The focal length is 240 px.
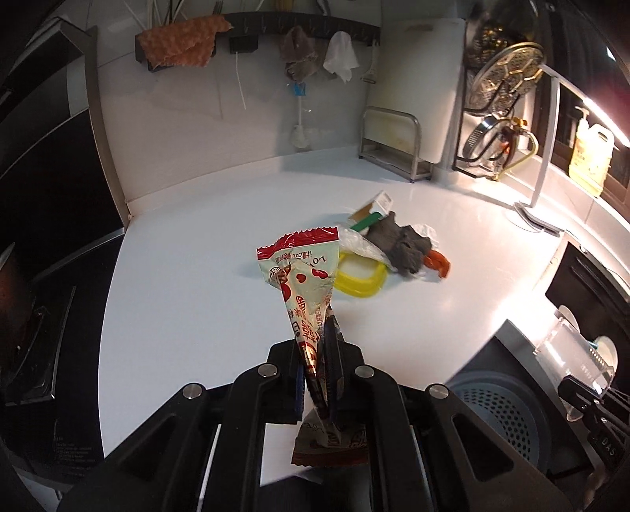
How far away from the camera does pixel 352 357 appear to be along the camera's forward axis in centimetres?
8.6

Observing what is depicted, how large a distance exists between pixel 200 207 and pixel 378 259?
38.8 cm

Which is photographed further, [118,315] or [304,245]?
[118,315]

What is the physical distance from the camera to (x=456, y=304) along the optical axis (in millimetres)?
258

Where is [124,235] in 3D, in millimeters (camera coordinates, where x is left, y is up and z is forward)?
(414, 60, 403)

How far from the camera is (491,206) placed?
0.463 m

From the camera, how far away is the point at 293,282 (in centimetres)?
11.9

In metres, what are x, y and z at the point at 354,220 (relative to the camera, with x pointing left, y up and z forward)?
(-0.052, 0.056, 0.311)

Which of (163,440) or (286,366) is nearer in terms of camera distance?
(163,440)

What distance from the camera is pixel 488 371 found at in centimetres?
18.6

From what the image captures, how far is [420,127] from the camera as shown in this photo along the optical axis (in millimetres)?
446

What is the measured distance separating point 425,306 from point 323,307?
0.194 metres

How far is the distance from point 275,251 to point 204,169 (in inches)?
19.70

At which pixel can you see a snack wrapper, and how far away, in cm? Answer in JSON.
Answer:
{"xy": [305, 276], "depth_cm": 12.1}

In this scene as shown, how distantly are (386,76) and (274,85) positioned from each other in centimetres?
29.2

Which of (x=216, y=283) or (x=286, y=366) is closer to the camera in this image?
(x=286, y=366)

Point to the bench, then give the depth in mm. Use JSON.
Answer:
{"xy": [177, 276], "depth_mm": 304}

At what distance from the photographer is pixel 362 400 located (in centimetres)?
6.7

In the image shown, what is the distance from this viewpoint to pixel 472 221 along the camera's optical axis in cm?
40.6
